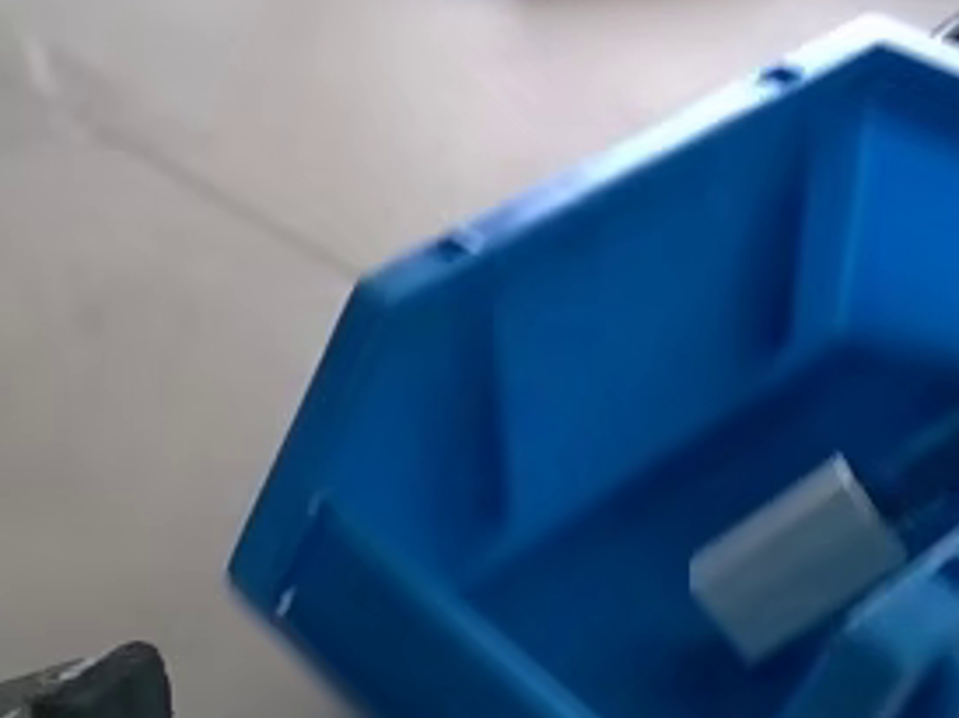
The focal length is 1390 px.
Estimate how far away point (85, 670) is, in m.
0.089
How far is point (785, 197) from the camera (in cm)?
28.3
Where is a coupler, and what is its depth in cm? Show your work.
Position in the image: (810, 558)
Edge pixels: (712, 620), (873, 508)
Apparent size = sqrt((873 - 712)^2 + (620 - 508)^2) = 196 px
Physical size ≈ 3.5 cm
Distance from the camera = focal length * physical size / apparent size = 1390 * 3.5 / 196 = 24.8 cm
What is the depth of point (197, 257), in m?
0.394
